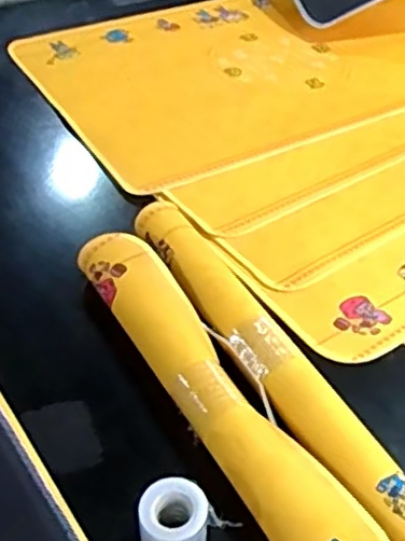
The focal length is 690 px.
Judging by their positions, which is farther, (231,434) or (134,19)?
(134,19)

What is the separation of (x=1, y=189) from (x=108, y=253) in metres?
0.24

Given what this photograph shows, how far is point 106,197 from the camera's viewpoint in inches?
36.06

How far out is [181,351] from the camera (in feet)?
2.23

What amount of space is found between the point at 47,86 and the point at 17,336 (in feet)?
1.63

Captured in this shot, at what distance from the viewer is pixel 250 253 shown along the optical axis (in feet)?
2.86

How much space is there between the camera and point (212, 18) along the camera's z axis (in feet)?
4.25

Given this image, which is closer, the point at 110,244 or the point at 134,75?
the point at 110,244

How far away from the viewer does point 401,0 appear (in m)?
1.28

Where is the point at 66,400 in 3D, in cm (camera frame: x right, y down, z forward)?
(-13.5, 12.9, 68.8)

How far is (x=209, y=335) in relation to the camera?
0.71m

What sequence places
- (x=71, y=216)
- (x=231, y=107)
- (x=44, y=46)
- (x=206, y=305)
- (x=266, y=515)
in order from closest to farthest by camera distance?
(x=266, y=515)
(x=206, y=305)
(x=71, y=216)
(x=231, y=107)
(x=44, y=46)

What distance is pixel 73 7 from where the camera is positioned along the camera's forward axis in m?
1.31

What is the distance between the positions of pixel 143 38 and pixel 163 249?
0.60 m

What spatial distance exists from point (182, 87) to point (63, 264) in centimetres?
41.2

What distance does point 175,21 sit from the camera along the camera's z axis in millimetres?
1282

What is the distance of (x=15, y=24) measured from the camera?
1.24 metres

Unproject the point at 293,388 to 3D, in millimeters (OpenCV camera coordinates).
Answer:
(89, 115, 663)

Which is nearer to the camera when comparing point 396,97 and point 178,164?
point 178,164

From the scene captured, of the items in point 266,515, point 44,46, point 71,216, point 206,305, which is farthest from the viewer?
point 44,46

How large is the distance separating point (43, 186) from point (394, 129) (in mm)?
537

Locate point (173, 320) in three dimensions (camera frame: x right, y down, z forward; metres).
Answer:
(-0.029, 0.052, 0.704)

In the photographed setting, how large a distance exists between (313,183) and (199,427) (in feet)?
1.47
